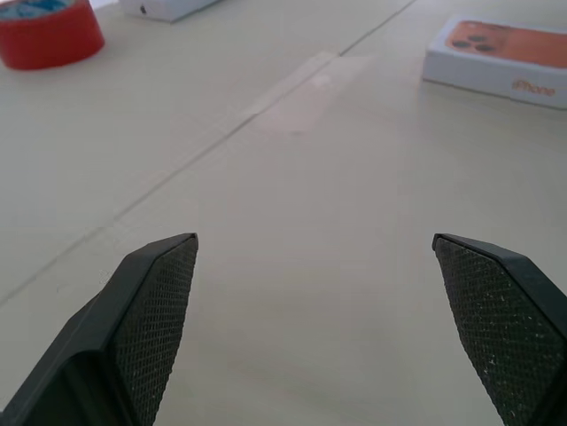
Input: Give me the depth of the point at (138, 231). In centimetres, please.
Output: 21.7
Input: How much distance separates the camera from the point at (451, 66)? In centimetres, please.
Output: 30.5
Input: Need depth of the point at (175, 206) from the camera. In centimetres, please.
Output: 23.1
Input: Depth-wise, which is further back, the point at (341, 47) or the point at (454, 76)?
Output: point at (341, 47)
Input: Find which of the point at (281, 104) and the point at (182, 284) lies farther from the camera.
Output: point at (281, 104)
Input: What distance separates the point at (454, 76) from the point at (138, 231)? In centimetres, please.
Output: 29.2
